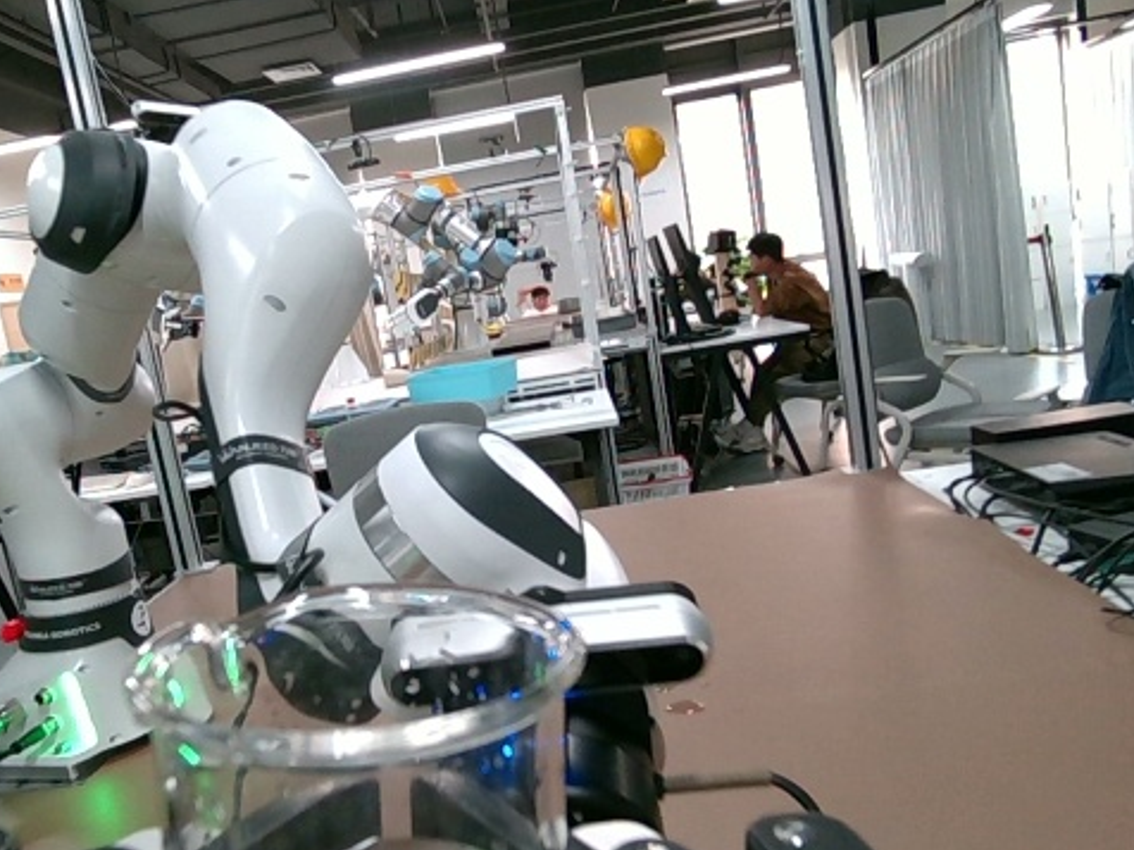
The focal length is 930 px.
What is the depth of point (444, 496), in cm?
48.6
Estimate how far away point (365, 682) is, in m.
0.13
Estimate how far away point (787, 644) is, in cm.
91.6
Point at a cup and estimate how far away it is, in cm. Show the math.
Position in the image: (358, 741)
Edge pixels: (167, 795), (563, 795)
Size in pixels = 563 - 167 = 396 px
Physical size ≈ 4.4 cm
Depth = focal length * physical size / size in pixels = 930 * 4.4 / 396 = 10.3 cm
